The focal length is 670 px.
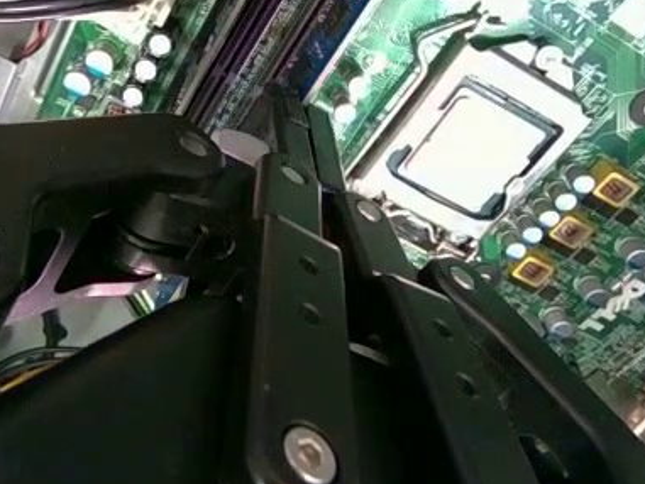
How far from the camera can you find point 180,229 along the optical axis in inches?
4.28

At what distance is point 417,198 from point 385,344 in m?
0.119

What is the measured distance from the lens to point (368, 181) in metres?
0.209

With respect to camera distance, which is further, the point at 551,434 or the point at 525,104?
the point at 525,104

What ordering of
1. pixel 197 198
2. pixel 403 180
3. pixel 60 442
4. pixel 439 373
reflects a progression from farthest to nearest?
pixel 403 180, pixel 197 198, pixel 439 373, pixel 60 442

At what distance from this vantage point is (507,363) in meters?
0.114

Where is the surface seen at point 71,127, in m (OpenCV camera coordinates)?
(-0.038, -0.017, 0.098)

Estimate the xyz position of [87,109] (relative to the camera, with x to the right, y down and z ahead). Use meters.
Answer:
(-0.071, -0.040, 0.193)

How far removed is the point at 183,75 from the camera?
0.179 meters

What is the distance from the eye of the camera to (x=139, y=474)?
0.062 metres

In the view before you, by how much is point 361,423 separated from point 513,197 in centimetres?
14.2

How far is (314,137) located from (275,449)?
0.096 metres

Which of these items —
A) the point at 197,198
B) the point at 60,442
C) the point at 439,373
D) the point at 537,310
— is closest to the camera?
the point at 60,442

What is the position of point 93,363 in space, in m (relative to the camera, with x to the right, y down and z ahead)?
(-0.024, 0.013, 0.070)

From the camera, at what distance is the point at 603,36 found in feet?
0.618

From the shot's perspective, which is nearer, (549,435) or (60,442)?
(60,442)

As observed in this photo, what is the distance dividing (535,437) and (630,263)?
0.454ft

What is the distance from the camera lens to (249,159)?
13.3 centimetres

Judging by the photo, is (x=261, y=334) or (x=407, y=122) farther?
(x=407, y=122)

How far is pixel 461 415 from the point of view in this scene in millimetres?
83

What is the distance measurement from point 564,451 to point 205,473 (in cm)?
6.0

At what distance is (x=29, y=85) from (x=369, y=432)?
0.164m

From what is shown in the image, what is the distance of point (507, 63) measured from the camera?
7.32 inches
